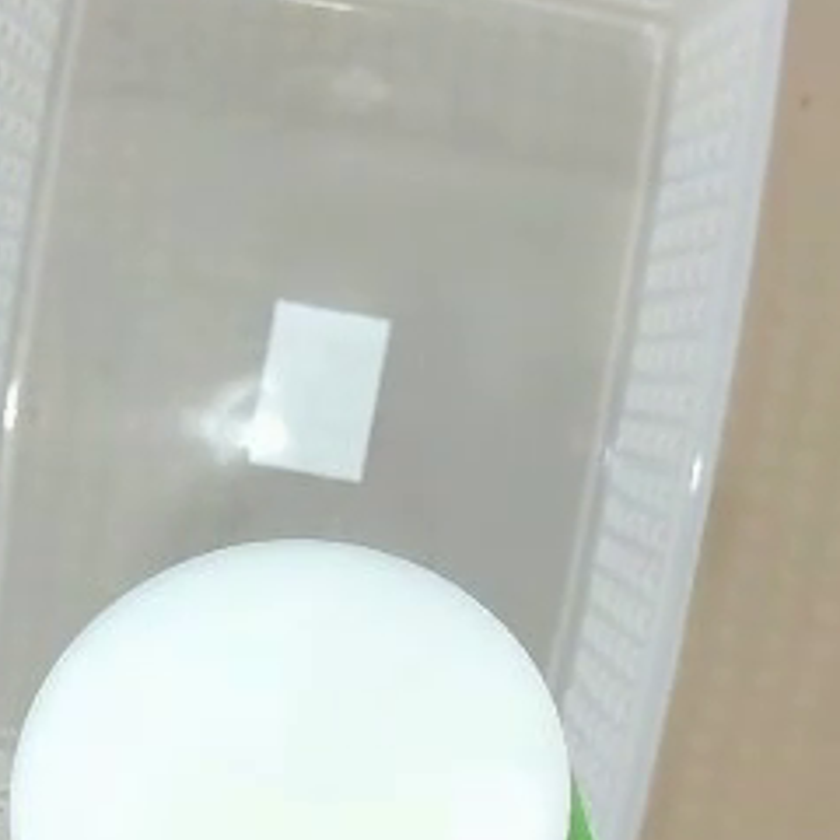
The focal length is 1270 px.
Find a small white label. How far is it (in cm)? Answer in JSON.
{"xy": [320, 383], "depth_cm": 38.7}
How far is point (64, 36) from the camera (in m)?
0.37
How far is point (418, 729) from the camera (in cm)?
11.4
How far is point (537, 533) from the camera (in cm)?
39.2
